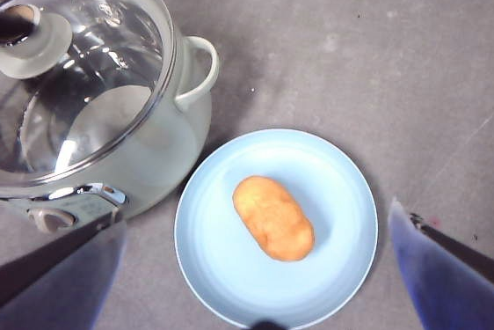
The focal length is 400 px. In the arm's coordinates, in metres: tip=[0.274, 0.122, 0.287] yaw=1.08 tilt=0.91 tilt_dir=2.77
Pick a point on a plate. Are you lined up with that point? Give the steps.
Plate: at (248, 287)
Spot straight below the gripper: (297, 317)
Error right in the image ≈ -0.046 m
Error up in the image ≈ 0.027 m
Image right, in the arm's axes = (cos(yaw), sin(yaw)) = (cos(1.08), sin(1.08)) = (0.471, 0.882)
Image up, in the arm's axes = (-sin(yaw), cos(yaw)) = (-0.882, 0.471)
Move = error right · image right + error up · image up = -0.046 · (0.471, 0.882) + 0.027 · (-0.882, 0.471) = (-0.045, -0.028) m
New position = tip + move = (0.274, 0.122) + (-0.045, -0.028) = (0.229, 0.094) m
Length of the move = √((-0.045)² + (-0.028)²) = 0.053 m
Lined up (within 0.02 m)? 0.053 ≥ 0.02, so no
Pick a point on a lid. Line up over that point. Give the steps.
Lid: at (61, 93)
Spot straight below the gripper: (297, 317)
Error right in the image ≈ -0.269 m
Error up in the image ≈ 0.241 m
Image right, in the arm's axes = (cos(yaw), sin(yaw)) = (cos(1.08), sin(1.08)) = (0.471, 0.882)
Image up, in the arm's axes = (-sin(yaw), cos(yaw)) = (-0.882, 0.471)
Move = error right · image right + error up · image up = -0.269 · (0.471, 0.882) + 0.241 · (-0.882, 0.471) = (-0.339, -0.124) m
New position = tip + move = (0.274, 0.122) + (-0.339, -0.124) = (-0.065, -0.002) m
Length of the move = √((-0.339)² + (-0.124)²) = 0.361 m
Lined up before the move (within 0.02 m)? 0.361 ≥ 0.02, so no
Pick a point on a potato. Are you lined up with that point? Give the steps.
Potato: at (275, 219)
Spot straight below the gripper: (297, 317)
Error right in the image ≈ -0.014 m
Error up in the image ≈ 0.075 m
Image right, in the arm's axes = (cos(yaw), sin(yaw)) = (cos(1.08), sin(1.08)) = (0.471, 0.882)
Image up, in the arm's axes = (-sin(yaw), cos(yaw)) = (-0.882, 0.471)
Move = error right · image right + error up · image up = -0.014 · (0.471, 0.882) + 0.075 · (-0.882, 0.471) = (-0.073, 0.023) m
New position = tip + move = (0.274, 0.122) + (-0.073, 0.023) = (0.201, 0.145) m
Length of the move = √((-0.073)² + 0.023²) = 0.077 m
Lined up (within 0.02 m)? 0.077 ≥ 0.02, so no
